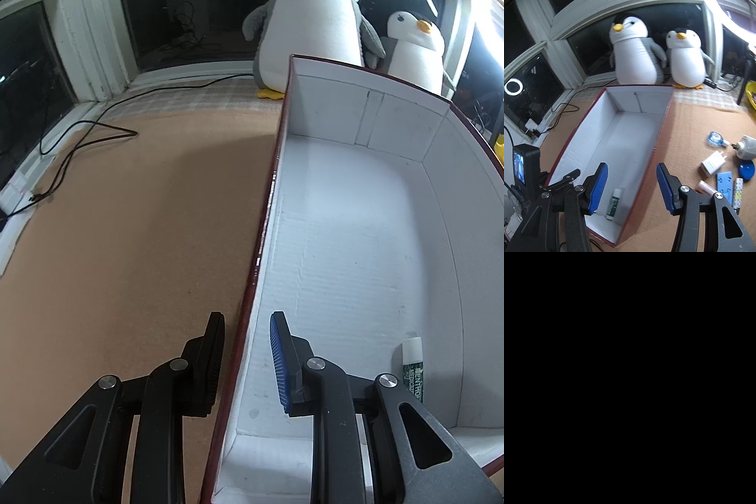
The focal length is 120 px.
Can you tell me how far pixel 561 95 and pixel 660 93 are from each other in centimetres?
60.3

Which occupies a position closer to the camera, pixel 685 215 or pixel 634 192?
pixel 685 215

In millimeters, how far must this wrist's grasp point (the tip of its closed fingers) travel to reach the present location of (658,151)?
68

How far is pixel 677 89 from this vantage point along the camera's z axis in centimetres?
38.8

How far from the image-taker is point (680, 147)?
25.8cm

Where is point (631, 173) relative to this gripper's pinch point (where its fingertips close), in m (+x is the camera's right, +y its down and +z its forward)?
(0.000, 0.061, 0.127)

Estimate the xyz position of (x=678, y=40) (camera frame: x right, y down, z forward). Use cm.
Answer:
(13.9, -25.8, 26.6)

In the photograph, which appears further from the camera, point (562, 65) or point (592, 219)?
point (562, 65)

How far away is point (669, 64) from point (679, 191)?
0.41 metres

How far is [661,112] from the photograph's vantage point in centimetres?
32.5

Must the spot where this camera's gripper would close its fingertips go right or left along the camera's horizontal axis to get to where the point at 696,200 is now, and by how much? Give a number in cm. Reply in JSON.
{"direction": "right", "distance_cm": 3.5}

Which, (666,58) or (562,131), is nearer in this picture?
(666,58)

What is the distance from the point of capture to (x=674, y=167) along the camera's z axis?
0.23 meters

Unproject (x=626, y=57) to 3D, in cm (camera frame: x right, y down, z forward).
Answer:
(-1.2, -22.4, 34.9)

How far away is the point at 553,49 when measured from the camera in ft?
1.47

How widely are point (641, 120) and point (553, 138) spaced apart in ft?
1.21

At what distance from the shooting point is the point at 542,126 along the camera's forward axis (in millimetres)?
445

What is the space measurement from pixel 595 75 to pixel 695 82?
0.53 m

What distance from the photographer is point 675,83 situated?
1.357 ft

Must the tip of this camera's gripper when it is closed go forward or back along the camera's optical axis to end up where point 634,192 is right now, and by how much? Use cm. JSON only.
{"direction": "forward", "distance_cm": 9.8}

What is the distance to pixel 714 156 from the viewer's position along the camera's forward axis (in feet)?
0.64

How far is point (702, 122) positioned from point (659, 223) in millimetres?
266

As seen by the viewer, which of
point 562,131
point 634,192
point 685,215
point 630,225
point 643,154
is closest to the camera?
point 685,215

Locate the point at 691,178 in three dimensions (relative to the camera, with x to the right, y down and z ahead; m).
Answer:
(0.129, 0.107, 0.206)

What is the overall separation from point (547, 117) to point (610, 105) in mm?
414

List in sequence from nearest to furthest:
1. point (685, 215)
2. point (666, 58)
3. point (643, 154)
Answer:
point (685, 215), point (643, 154), point (666, 58)

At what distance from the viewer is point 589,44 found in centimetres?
57.8
